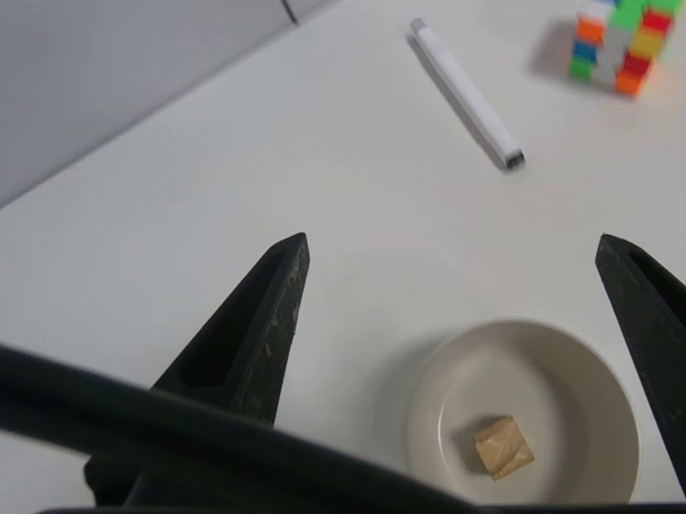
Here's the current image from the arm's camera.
Q1. For a robot that picked up the multicoloured puzzle cube at <624, 26>, which way would it carry it to reach the white pen at <459, 83>, left or right in the frame?
A1. left

Q2. compared to the small tan wooden cube at <503, 448>, is the white pen at <459, 83> closer to or farther from the camera?
A2. farther

Q3. Which direction, right or left, would a robot push the small tan wooden cube at <503, 448> to get it to the multicoloured puzzle cube at <624, 26>?
A3. right

Q4. The small tan wooden cube at <503, 448> won't move. To reach it, does the multicoloured puzzle cube at <624, 26> go up or down in the image?
A4. down

